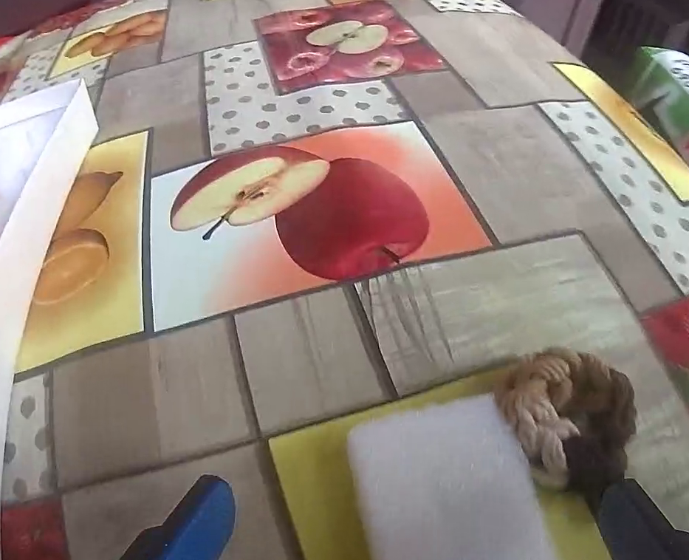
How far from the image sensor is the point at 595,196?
22.3cm

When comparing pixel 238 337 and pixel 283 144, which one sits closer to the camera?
pixel 238 337

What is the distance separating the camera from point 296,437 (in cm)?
14.8

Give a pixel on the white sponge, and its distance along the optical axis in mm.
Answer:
(467, 552), 107 mm

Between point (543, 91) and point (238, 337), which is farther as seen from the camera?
point (543, 91)

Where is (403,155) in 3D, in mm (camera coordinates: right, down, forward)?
(30, -68, 240)

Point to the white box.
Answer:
(9, 264)

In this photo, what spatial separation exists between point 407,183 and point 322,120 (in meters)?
0.073

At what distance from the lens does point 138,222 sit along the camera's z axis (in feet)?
0.703

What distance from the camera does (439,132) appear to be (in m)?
0.254

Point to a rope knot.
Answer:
(563, 411)

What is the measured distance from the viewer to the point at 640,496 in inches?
3.12

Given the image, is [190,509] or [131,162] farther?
[131,162]

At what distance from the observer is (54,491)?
133 millimetres

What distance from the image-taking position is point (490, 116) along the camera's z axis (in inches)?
10.38

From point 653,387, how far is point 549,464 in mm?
76

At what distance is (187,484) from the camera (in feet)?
0.451

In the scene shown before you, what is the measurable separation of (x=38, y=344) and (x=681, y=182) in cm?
36.8

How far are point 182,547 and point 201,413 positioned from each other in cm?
7.8

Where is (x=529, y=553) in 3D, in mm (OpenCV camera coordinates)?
(52, 77, 105)

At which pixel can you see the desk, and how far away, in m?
(305, 360), 0.167 m
